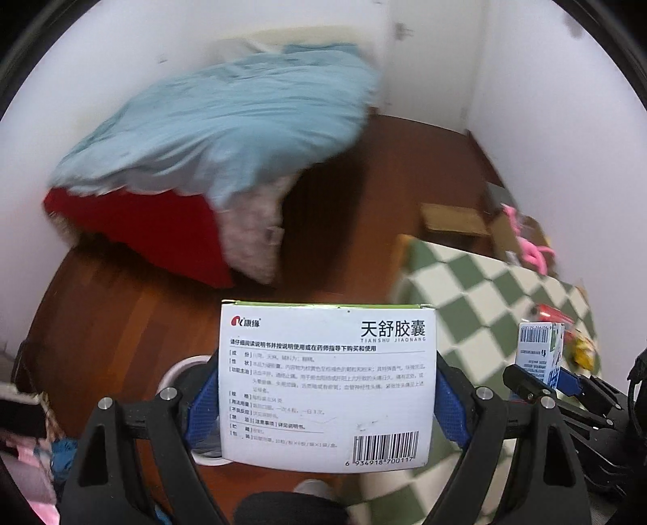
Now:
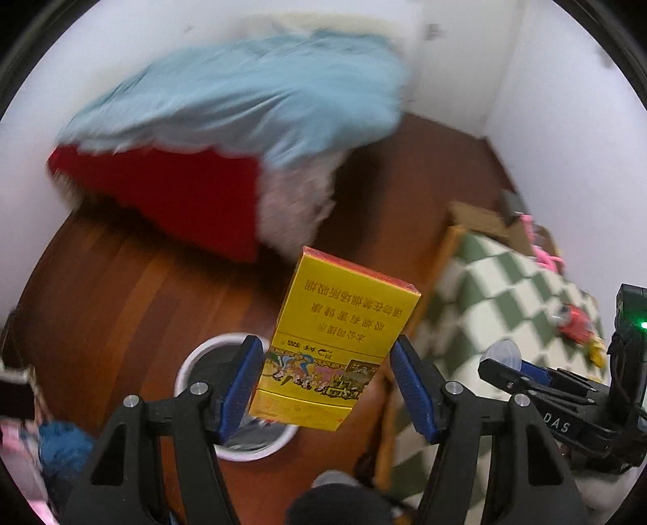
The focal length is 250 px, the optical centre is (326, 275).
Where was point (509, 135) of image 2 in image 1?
[491, 126]
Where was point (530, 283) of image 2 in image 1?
[493, 285]
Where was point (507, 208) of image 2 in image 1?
[492, 202]
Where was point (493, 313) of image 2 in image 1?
[439, 324]
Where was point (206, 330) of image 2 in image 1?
[193, 350]
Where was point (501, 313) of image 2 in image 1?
[446, 324]
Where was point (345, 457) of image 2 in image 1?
hidden
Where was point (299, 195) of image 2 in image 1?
[250, 224]
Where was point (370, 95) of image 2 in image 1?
[321, 111]
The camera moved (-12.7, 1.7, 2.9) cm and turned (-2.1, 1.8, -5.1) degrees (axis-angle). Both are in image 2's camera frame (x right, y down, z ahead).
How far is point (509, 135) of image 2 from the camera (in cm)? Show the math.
Match in image 1: (491, 126)
Lens distortion: too large to triangulate
Depth by eye ≈ 150.1 cm
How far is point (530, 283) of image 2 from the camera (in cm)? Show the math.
Match in image 1: (493, 285)
Lens distortion: too large to triangulate
Depth by eye ≈ 42.1 cm
